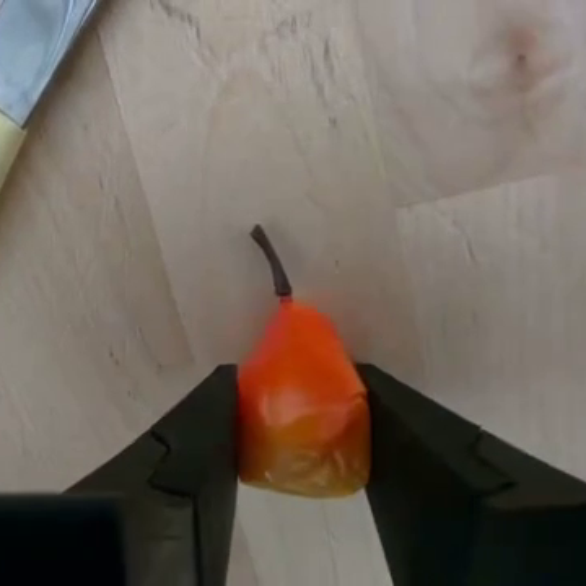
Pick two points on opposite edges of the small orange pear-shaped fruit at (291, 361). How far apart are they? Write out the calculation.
Physical span ≈ 1.9 cm
Opposite edges: (244, 361), (350, 361)
Span in the image = 350 − 244 = 106 px
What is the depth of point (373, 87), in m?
0.10
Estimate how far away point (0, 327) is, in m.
0.12
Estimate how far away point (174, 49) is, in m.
0.10
